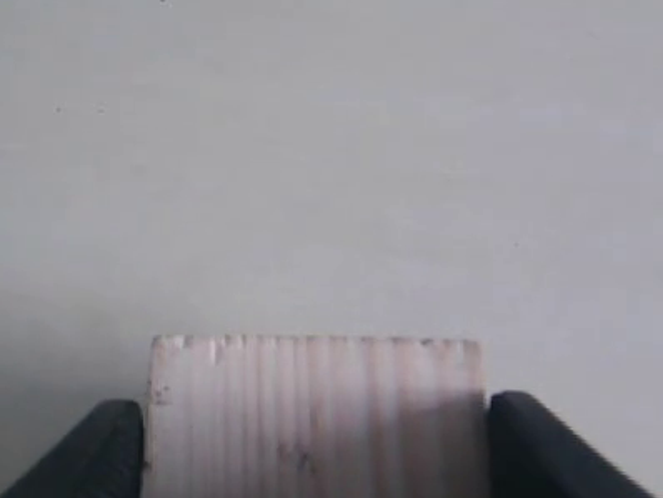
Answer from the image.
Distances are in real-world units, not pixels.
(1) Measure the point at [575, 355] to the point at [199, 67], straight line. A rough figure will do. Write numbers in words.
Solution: Twenty centimetres
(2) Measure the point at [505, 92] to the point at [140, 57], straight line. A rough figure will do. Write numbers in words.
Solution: Sixteen centimetres
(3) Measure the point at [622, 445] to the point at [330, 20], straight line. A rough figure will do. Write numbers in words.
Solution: Twenty-one centimetres
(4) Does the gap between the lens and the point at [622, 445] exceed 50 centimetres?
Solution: No
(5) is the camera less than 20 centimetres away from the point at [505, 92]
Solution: No
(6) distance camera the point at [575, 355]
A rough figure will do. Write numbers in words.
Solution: Thirty-two centimetres
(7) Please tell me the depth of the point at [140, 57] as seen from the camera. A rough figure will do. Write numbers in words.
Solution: Thirty-six centimetres
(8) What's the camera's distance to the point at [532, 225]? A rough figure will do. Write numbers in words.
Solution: Thirty-four centimetres
